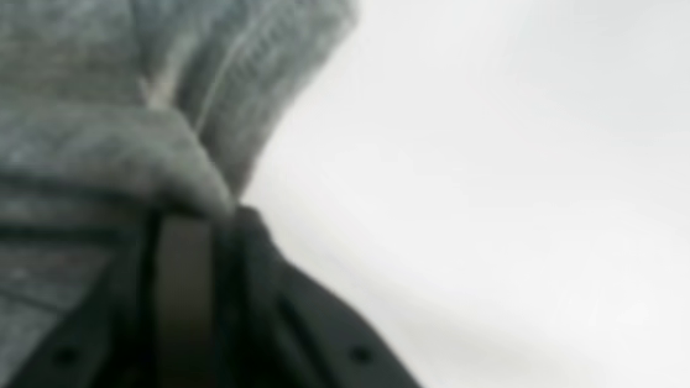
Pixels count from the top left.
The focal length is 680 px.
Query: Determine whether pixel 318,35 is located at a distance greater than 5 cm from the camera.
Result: Yes
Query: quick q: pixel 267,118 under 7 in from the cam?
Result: Yes
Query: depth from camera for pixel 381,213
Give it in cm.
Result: Looks like 14.8 cm.
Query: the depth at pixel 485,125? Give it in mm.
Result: It's about 146 mm away.
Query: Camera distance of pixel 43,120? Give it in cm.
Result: The camera is 12.0 cm from pixel 43,120.
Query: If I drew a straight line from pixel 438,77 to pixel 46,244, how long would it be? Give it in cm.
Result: Around 8.5 cm, point to point.
